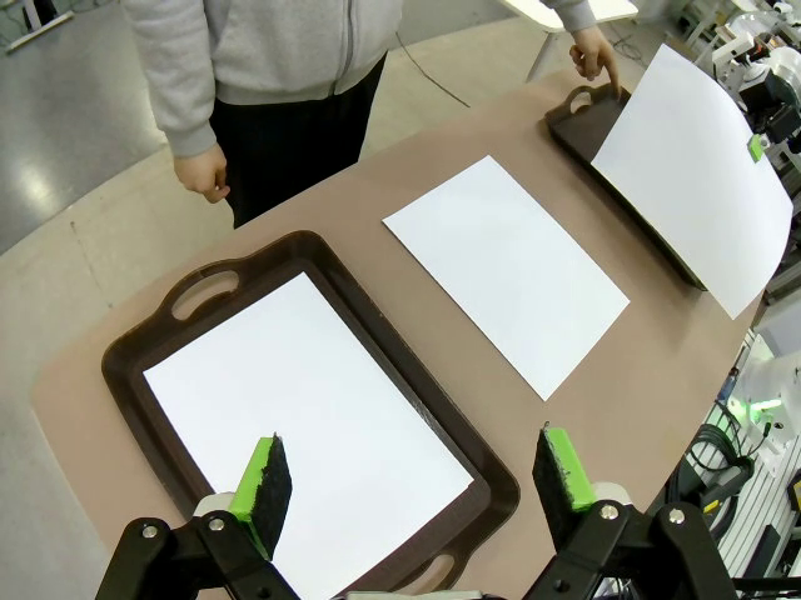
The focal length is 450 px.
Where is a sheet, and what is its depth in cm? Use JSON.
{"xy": [516, 271], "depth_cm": 56.7}
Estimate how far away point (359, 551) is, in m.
0.40
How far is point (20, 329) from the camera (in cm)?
117.0
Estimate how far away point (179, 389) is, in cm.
42.7
